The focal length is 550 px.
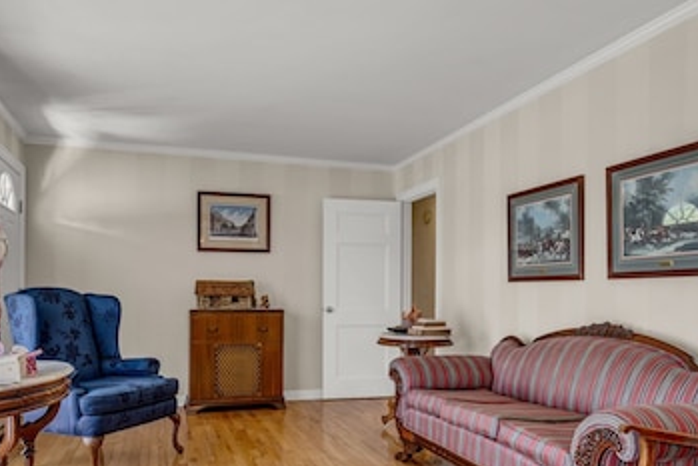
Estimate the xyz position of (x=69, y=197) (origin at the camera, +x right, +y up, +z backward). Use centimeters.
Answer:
(-256, 30, -512)

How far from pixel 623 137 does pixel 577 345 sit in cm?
120

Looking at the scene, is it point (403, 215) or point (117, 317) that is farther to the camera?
point (403, 215)

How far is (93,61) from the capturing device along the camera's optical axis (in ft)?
11.5

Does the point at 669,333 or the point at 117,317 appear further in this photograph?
the point at 117,317

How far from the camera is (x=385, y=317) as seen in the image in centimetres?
583

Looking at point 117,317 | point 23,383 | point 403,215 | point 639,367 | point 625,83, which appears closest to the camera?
point 23,383

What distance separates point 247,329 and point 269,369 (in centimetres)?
43

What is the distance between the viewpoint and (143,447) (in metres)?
3.73

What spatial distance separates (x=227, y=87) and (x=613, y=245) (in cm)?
265

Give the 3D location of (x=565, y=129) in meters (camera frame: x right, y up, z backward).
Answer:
(1.38, 0.64, -3.64)

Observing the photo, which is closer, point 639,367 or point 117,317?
point 639,367

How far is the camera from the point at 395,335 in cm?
451

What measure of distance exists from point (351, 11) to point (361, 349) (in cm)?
365

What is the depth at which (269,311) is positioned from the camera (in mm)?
5159

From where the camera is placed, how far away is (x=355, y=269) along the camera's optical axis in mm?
5795

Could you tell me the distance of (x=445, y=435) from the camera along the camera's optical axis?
3.05m

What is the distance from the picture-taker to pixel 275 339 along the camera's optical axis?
5.14 meters

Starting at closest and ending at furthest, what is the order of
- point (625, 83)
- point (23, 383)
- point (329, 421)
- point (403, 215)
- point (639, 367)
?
1. point (23, 383)
2. point (639, 367)
3. point (625, 83)
4. point (329, 421)
5. point (403, 215)

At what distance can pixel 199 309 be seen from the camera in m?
5.13

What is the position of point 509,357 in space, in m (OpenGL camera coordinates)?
(1.06, -0.84, -3.60)

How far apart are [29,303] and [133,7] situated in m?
1.73

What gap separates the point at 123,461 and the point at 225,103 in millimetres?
2578
